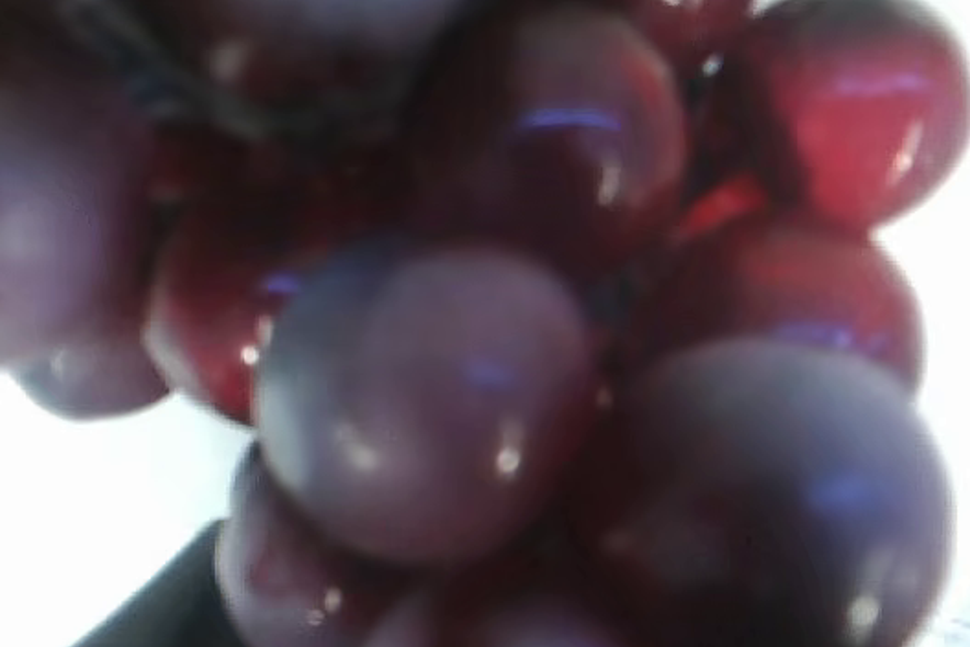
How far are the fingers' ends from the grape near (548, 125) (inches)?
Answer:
2.7 in
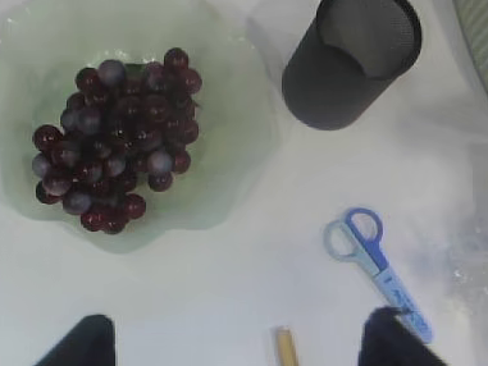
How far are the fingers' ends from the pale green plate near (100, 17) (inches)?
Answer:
17.2 in
